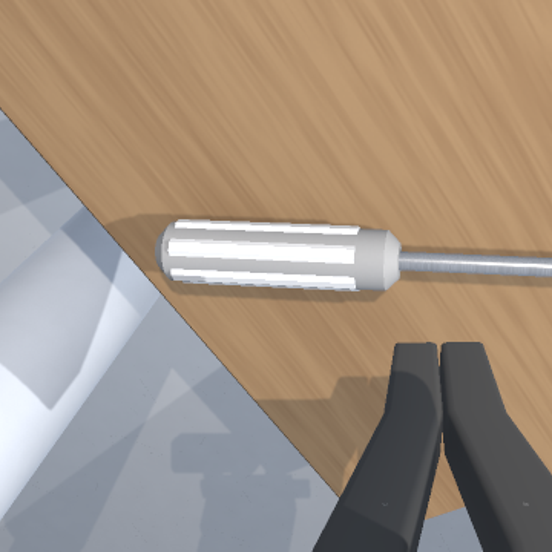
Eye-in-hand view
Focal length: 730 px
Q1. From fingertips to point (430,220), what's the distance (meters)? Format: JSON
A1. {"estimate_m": 0.055}

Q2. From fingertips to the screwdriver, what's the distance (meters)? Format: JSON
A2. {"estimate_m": 0.046}

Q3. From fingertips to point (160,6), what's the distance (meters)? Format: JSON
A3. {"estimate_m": 0.100}

